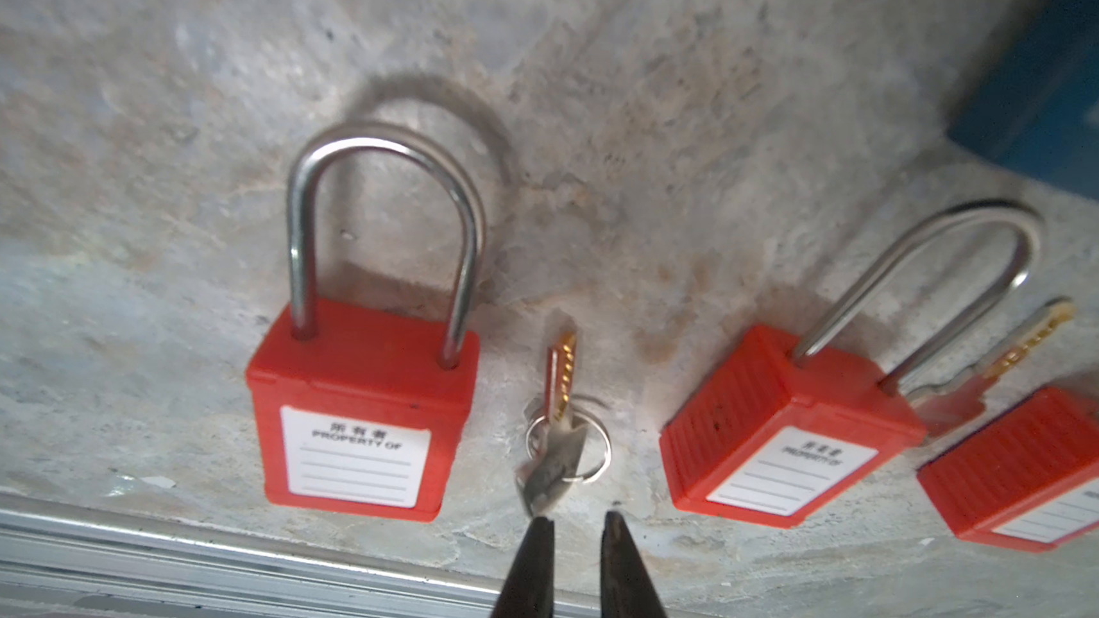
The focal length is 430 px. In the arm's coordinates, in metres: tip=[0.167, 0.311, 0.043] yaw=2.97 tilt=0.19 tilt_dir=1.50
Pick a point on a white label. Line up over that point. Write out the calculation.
White label: at (355, 460)
Going straight down, the gripper lands at: (560, 440)
Gap right in the image ≈ -0.043 m
Gap up in the image ≈ 0.018 m, after correcting for the viewing angle (in raw pixels, the point is below the landing spot)
Image right, in the arm's axes = (cos(yaw), sin(yaw)) = (cos(2.97), sin(2.97)) = (-0.985, 0.171)
Image up, in the arm's axes = (-sin(yaw), cos(yaw)) = (-0.171, -0.985)
Move = gap right × image right + gap up × image up = -0.043 × (-0.985, 0.171) + 0.018 × (-0.171, -0.985) = (0.039, -0.025) m
New position = tip + move = (0.167, 0.311) + (0.039, -0.025) = (0.206, 0.286) m
Length of the move = √(0.039² + (-0.025)²) = 0.046 m
Lined up before moving (within 0.02 m)? 0.046 ≥ 0.02, so no
